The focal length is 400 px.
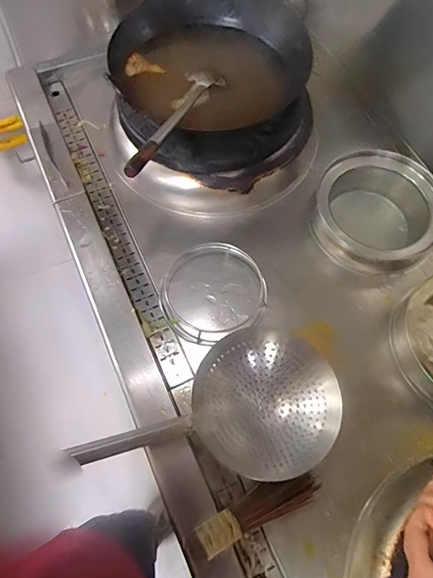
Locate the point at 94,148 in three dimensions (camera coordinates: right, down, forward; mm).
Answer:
(-314, -362, 1025)

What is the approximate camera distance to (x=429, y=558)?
0.415 meters

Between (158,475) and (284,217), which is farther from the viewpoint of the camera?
(284,217)

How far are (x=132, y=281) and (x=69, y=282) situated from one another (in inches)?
45.41

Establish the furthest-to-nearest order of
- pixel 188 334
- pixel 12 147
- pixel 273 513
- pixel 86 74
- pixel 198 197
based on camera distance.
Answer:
pixel 12 147
pixel 86 74
pixel 198 197
pixel 188 334
pixel 273 513

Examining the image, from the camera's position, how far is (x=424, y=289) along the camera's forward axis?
34.75 inches

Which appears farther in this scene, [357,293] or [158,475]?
[357,293]

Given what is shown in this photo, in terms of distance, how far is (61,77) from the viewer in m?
1.179

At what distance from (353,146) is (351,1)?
48.0 cm

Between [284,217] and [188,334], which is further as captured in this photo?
[284,217]

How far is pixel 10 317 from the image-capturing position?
187.8 cm

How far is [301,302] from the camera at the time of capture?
101.2cm

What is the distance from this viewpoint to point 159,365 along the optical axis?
0.862m

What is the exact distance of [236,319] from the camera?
0.870m

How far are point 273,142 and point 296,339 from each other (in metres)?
0.478

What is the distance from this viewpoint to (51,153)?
3.329 feet

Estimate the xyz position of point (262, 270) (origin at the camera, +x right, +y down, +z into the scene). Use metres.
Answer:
(0.119, -0.047, 1.025)

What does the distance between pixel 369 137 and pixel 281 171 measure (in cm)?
42.3

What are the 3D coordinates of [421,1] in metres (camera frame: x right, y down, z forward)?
(0.710, -0.996, 1.398)

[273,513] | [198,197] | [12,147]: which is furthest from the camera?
[12,147]

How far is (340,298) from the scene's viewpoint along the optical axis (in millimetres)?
989

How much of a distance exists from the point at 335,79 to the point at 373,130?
0.225 meters

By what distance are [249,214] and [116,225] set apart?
0.333 metres
